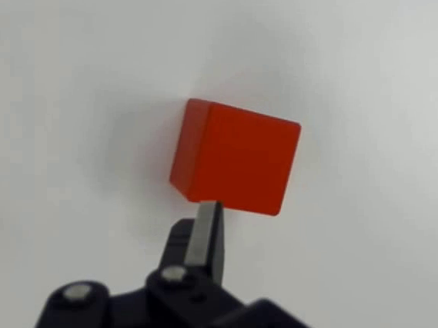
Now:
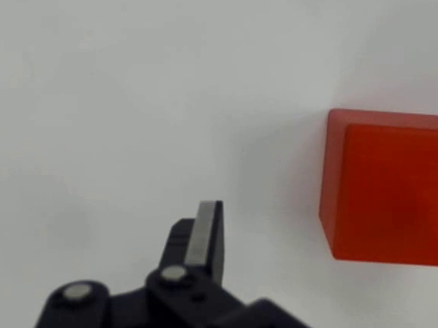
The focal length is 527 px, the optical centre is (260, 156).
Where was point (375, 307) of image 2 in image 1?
hidden
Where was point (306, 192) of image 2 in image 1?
[161, 162]
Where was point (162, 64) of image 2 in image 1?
[57, 39]
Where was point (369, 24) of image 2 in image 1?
[224, 42]
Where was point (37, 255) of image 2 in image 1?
out of view
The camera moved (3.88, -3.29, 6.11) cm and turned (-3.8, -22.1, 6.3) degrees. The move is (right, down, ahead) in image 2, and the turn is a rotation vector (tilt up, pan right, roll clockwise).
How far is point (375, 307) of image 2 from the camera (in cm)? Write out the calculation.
Match in image 1: hidden, so can't triangulate
Estimated depth ≈ 24.5 cm
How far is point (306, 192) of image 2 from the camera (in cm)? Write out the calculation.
Match in image 1: (161, 162)
Lens distortion: small
Corrected for the turn = (161, 162) rotated by (3.8, 22.1, -6.3) degrees = (366, 126)
Shift in y = 126 - 192 = -66 px
Pixels from centre = 126 - 156 = -30 px
Depth = (focal length * move down - pixels from centre * move ahead) / shift = (527 * (-3.29) - (-30) * 6.11) / (-66) = (-1733.83 - (-183.3)) / (-66) = -1550.53 / (-66) = 23.5 cm
